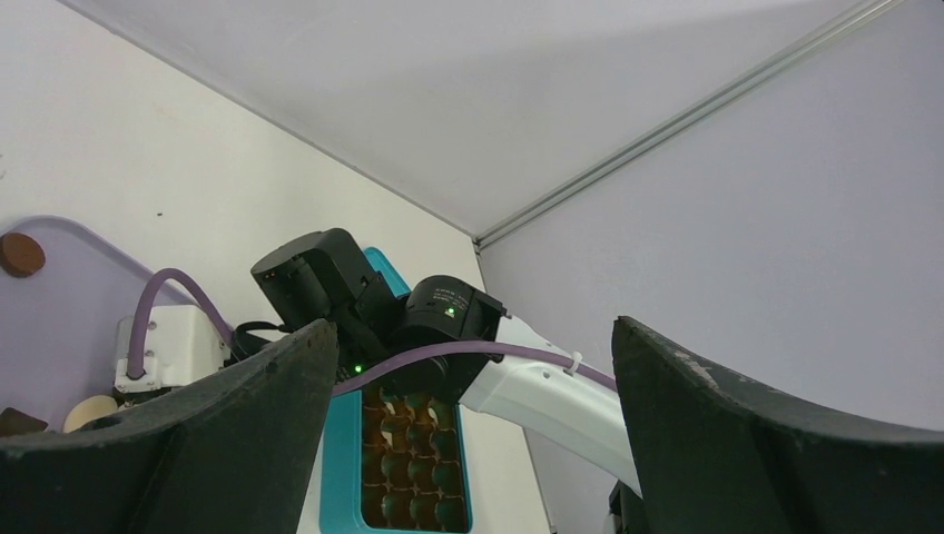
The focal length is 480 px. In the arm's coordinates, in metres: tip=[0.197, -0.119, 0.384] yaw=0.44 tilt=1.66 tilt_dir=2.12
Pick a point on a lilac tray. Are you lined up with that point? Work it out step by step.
Lilac tray: at (64, 306)
Where the gripper would land if it went straight down: below the picture
Gap right in the picture ≈ -0.077 m
Gap up in the picture ≈ 0.174 m
Picture right, in the arm's axes = (cos(yaw), sin(yaw)) = (cos(0.44), sin(0.44)) = (0.905, 0.426)
Picture up, in the arm's axes = (-sin(yaw), cos(yaw)) = (-0.426, 0.905)
Move = gap right · picture right + gap up · picture up = -0.077 · (0.905, 0.426) + 0.174 · (-0.426, 0.905) = (-0.144, 0.125) m
New position = tip + move = (0.197, -0.119) + (-0.144, 0.125) = (0.053, 0.006) m
Length of the move = √((-0.144)² + 0.125²) = 0.191 m
Lined up (within 0.02 m)? 0.191 ≥ 0.02, so no
